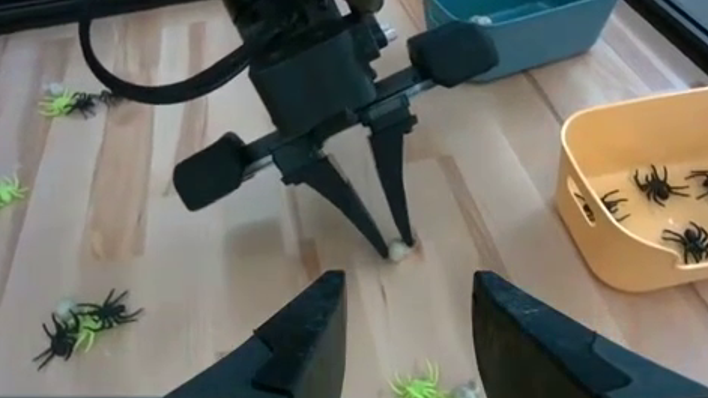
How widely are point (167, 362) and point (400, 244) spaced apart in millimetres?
148

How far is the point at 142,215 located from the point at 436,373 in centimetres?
22.4

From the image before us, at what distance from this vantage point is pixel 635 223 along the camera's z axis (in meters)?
0.295

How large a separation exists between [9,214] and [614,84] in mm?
468

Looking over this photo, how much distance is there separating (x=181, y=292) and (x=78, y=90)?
254 mm

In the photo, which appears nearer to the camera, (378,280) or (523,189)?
(378,280)

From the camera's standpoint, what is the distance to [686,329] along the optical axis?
25.3cm

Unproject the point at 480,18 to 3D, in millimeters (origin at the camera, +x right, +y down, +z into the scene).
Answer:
(114, -163, 440)

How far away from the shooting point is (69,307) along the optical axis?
0.970 ft

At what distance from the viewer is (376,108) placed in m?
0.266

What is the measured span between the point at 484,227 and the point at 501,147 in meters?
0.074

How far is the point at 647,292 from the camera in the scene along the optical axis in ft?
0.883

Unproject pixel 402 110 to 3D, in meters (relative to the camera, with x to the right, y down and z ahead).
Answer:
(0.026, -0.048, 0.266)

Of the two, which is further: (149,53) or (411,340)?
(149,53)

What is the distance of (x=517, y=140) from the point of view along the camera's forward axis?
357mm

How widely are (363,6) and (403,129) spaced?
68 millimetres

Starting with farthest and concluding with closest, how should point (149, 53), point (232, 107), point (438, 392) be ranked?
point (149, 53) > point (232, 107) > point (438, 392)

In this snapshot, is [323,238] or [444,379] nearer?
[444,379]

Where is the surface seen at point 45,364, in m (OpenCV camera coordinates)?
(-0.173, 0.093, 0.276)

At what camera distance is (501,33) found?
0.359 m

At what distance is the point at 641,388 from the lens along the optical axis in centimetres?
5.8

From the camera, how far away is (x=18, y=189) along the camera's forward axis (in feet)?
1.209

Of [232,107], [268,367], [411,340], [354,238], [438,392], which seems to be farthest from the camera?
[232,107]
